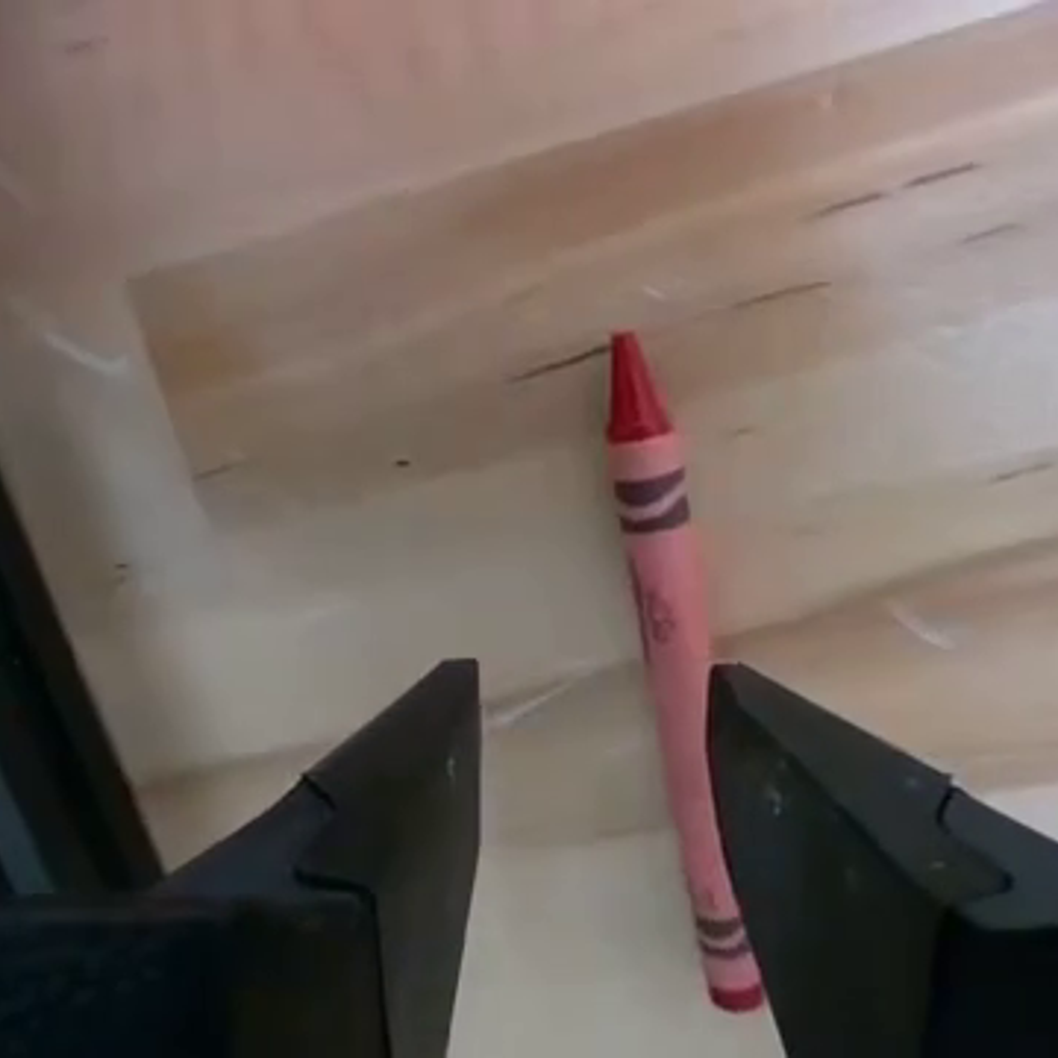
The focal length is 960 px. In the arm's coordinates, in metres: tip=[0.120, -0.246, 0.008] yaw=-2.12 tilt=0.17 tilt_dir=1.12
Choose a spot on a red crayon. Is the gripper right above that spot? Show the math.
Red crayon: at (642, 442)
Going straight down, the gripper lands at: (612, 624)
Gap right in the picture: about 0.004 m
Gap up in the picture: about 0.027 m
Picture right, in the arm's axes = (cos(yaw), sin(yaw)) = (cos(-2.12), sin(-2.12)) = (-0.522, -0.853)
Picture up, in the arm's axes = (-sin(yaw), cos(yaw)) = (0.853, -0.522)
Move = gap right * picture right + gap up * picture up = 0.004 * (-0.522, -0.853) + 0.027 * (0.853, -0.522) = (0.021, -0.018) m
New position = tip + move = (0.120, -0.246) + (0.021, -0.018) = (0.141, -0.264) m
Length of the move = sqrt(0.021^2 + (-0.018)^2) = 0.028 m
Lined up (within 0.02 m)? 0.028 >= 0.02, so no
